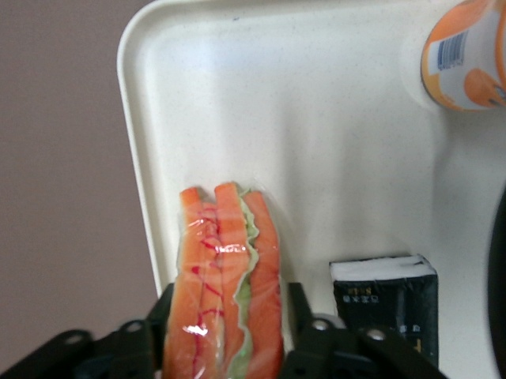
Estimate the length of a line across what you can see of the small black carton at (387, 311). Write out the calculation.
True size ≈ 5.1 cm
Endpoints: (337, 311), (438, 311)
Size in the image = 438 - 337 = 101 px
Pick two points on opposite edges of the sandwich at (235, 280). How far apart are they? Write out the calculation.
True size ≈ 4.4 cm
Endpoints: (176, 280), (279, 280)
Size in the image = 279 - 176 = 103 px
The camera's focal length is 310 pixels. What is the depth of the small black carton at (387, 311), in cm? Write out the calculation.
Depth = focal length * true size / size in the image = 310 * 5.1 / 101 = 15.7 cm
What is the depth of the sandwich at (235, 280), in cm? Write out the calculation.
Depth = focal length * true size / size in the image = 310 * 4.4 / 103 = 13.2 cm
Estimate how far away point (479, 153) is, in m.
0.154
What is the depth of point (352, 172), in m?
0.166
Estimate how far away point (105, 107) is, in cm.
17.9
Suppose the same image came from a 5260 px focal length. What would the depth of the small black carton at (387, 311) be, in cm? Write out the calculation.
Depth = focal length * true size / size in the image = 5260 * 5.1 / 101 = 265.6 cm
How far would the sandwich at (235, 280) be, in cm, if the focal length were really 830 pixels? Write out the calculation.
Depth = focal length * true size / size in the image = 830 * 4.4 / 103 = 35.5 cm
